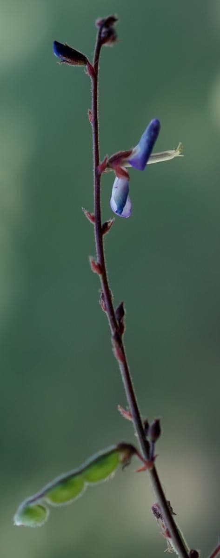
how wide would u say the green seed pod at (73, 483) is
I need it in cm.

0.3 cm.

At what distance from the camera does the dark purple bud at (69, 55) appear, in cm?

13.1 cm.

How far off is the purple flower at (144, 146) from the flower petal tip at (121, 198), in cm?

1.2 cm.

